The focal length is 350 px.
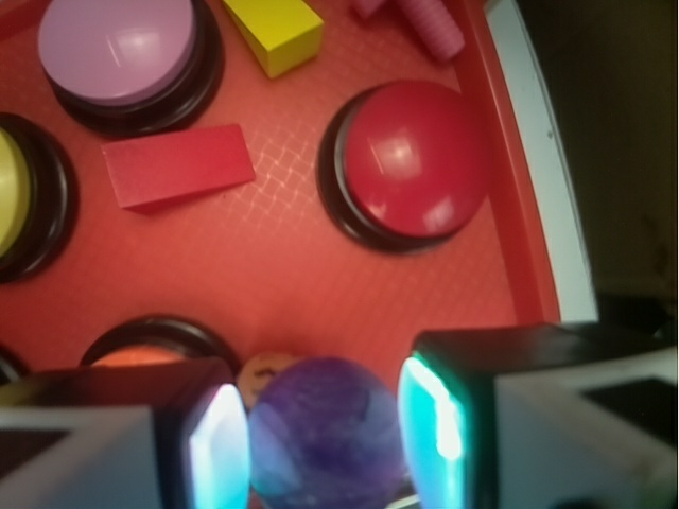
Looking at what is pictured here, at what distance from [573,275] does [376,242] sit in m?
0.134

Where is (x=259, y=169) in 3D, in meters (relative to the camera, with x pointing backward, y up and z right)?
(-0.178, 0.046, -0.032)

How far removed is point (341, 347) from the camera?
0.186 meters

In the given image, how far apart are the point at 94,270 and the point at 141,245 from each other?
1.06 inches

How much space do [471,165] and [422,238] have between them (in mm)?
39

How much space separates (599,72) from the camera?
18.7cm

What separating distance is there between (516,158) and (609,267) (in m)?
0.105

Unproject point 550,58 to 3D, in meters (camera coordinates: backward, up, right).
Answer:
(-0.196, 0.121, 0.137)

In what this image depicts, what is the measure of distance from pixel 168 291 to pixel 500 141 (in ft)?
0.618

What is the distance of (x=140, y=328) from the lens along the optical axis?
0.163 meters

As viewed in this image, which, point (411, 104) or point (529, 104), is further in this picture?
point (529, 104)

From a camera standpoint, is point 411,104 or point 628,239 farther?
point 628,239

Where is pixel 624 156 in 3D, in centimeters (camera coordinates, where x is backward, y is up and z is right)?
(-19.3, 6.2, 18.1)

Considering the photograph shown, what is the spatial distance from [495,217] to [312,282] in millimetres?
109

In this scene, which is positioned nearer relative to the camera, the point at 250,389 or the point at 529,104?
the point at 250,389

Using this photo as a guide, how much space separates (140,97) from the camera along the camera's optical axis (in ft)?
0.479

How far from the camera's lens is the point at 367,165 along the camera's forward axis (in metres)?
0.150

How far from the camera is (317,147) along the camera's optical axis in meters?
0.181

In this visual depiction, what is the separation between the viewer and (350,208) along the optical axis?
6.39 inches

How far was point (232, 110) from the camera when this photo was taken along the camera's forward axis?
6.90 inches

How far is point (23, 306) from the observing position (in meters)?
0.167
